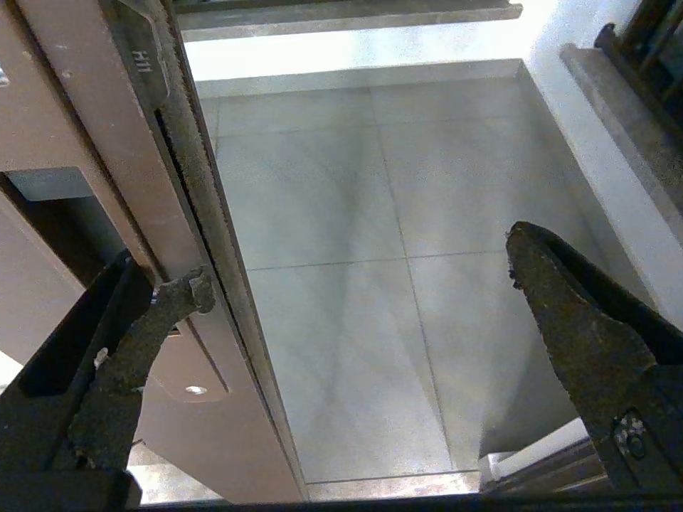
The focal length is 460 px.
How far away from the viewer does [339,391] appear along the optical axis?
115.9 centimetres

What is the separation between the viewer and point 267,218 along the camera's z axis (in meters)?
1.37

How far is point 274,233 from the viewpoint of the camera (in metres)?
1.35

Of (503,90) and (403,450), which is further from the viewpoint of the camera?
(503,90)

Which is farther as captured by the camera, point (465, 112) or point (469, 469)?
point (465, 112)

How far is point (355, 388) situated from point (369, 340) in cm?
13.1

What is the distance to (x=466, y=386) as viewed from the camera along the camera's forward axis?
117.3 centimetres

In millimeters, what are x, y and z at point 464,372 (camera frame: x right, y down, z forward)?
(312, 296, 1187)

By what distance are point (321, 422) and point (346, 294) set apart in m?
0.34

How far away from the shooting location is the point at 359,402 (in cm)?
114.9

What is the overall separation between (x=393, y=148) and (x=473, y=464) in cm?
94.0

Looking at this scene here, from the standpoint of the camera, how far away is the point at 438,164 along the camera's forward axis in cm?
146.6

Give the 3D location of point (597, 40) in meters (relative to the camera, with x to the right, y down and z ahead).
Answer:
(0.718, -0.610, 1.337)

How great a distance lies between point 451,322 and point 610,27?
3.083 ft

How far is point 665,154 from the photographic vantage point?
1.16m

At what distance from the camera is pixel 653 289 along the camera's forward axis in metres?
1.20
